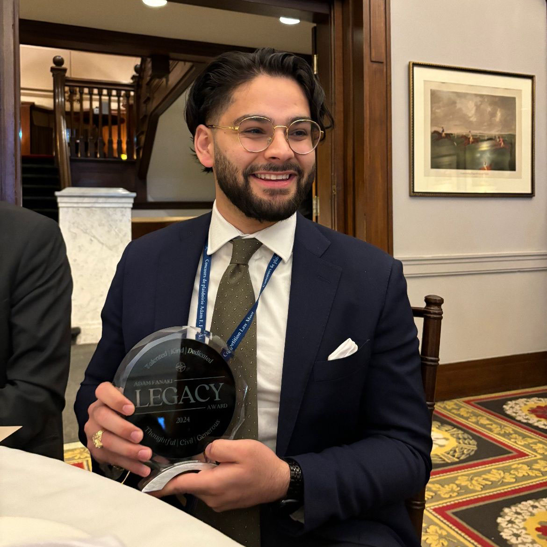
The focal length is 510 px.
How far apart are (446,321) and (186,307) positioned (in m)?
2.92

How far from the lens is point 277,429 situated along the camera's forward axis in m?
1.02

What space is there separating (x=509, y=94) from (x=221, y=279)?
3.47 meters

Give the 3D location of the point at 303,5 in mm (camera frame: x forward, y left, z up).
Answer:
(3518, -207, 1838)

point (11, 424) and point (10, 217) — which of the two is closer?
point (11, 424)

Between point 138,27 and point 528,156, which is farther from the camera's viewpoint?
point 138,27

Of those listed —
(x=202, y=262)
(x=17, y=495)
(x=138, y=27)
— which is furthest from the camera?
(x=138, y=27)

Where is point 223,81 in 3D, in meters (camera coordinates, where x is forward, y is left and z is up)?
(1.24, 0.12, 0.47)

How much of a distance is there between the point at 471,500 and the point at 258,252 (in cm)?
174

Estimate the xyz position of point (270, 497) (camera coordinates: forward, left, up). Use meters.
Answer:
(0.86, 0.01, -0.37)

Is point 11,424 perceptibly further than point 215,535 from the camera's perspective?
Yes

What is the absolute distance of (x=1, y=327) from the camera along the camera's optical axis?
1.40 m

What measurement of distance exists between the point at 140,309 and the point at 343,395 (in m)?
0.48

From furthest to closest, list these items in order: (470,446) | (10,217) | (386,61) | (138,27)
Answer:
(138,27)
(386,61)
(470,446)
(10,217)

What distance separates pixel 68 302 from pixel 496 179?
10.6ft

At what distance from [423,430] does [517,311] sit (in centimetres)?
324

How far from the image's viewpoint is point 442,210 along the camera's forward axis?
3.61 meters

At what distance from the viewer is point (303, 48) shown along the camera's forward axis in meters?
6.55

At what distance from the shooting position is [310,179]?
1.22m

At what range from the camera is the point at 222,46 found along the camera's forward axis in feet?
20.7

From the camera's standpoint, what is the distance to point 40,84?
1245 cm

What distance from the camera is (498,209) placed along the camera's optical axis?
3.78 m

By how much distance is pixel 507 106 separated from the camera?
373 centimetres
